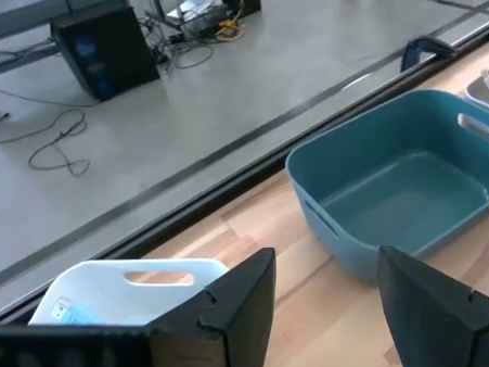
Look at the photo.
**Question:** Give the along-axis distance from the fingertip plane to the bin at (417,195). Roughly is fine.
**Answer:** Roughly 26 cm ahead of the tips.

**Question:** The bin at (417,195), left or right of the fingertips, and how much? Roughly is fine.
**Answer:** Around 13 cm to the right.

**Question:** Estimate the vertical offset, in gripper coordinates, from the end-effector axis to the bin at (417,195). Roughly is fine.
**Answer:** It's 7 cm down in the gripper's frame.

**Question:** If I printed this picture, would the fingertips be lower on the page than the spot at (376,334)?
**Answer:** No.

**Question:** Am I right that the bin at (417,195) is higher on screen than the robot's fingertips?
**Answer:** Yes.

